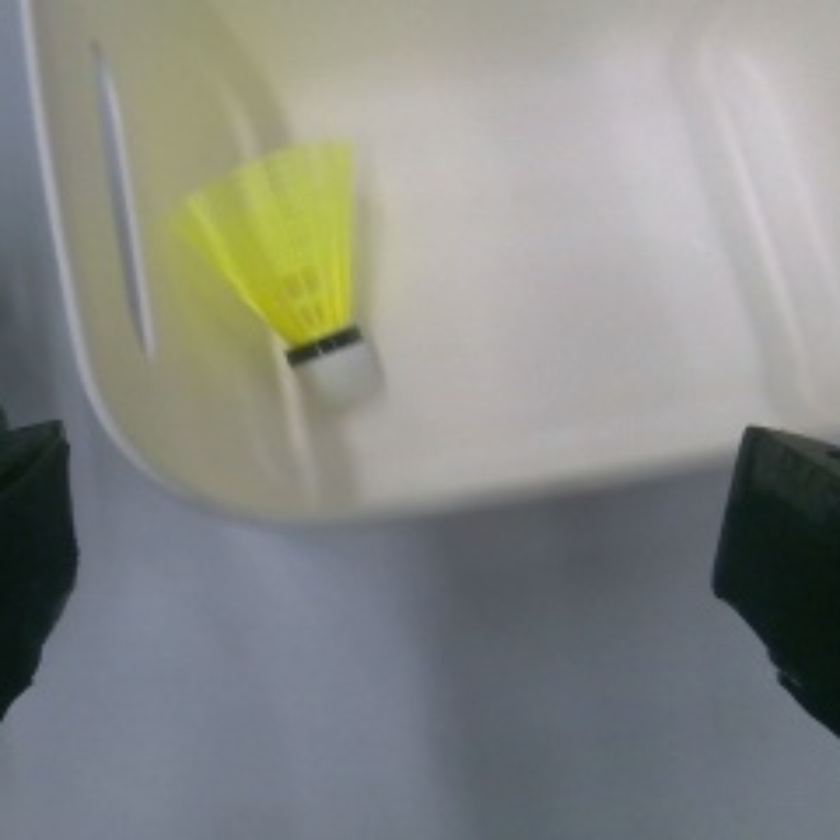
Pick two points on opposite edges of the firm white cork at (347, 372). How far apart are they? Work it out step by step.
Physical size: about 2.6 cm
Opposite edges: (310, 391), (376, 358)
Size in pixels = sqrt((376 - 310)^2 + (391 - 358)^2) = 74 px
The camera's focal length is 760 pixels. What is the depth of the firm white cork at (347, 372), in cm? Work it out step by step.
Depth = focal length * physical size / size in pixels = 760 * 2.6 / 74 = 26.7 cm
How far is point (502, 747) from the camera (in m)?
0.26
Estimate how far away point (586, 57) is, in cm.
30.1
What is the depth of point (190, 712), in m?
0.26
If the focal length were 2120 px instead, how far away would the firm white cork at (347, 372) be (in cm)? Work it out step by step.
Depth = focal length * physical size / size in pixels = 2120 * 2.6 / 74 = 74.5 cm
